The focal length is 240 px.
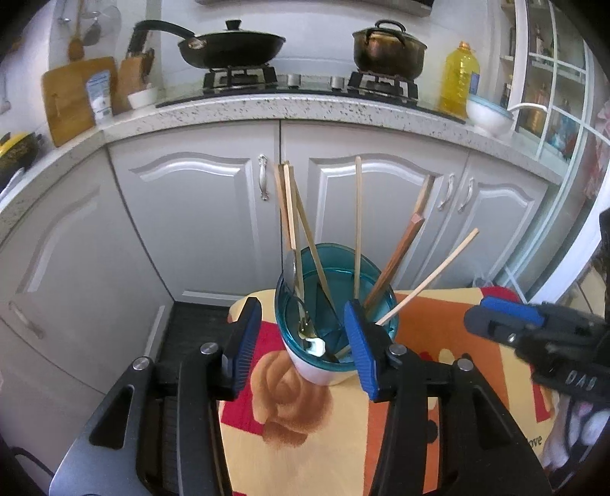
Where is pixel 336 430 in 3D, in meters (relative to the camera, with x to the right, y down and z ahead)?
(0.041, 0.216, 0.218)

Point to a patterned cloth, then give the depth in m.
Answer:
(450, 336), 0.306 m

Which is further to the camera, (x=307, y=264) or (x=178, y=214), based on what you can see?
(x=178, y=214)

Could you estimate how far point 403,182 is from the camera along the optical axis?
1.601 ft

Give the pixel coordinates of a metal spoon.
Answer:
[292, 271]

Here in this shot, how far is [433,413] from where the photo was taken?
22.1cm

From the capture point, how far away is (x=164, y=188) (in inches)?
19.39

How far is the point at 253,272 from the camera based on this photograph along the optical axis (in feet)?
2.31

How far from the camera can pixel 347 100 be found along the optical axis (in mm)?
374

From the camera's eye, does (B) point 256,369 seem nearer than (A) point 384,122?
Yes

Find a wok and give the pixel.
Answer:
[229,44]

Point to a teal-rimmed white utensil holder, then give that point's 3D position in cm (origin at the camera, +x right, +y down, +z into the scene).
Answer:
(324, 366), at (1.9, 9.7, 17.8)

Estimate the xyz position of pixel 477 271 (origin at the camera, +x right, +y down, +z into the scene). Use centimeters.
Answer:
(67.6, 8.5, 71.7)

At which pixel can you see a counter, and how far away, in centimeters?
(305, 111), 36.7 centimeters

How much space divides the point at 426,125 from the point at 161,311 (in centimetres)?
96.7

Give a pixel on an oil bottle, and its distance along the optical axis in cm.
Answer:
[459, 80], 58.0 cm

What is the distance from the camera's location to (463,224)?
56.8 cm

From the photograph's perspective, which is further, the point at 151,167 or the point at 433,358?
the point at 151,167

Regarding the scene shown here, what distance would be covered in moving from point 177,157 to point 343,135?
36.0 cm

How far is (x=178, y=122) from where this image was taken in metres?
0.37

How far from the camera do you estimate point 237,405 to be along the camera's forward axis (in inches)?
9.34

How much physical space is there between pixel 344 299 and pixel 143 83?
94.5 centimetres

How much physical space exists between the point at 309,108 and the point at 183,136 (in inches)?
10.32
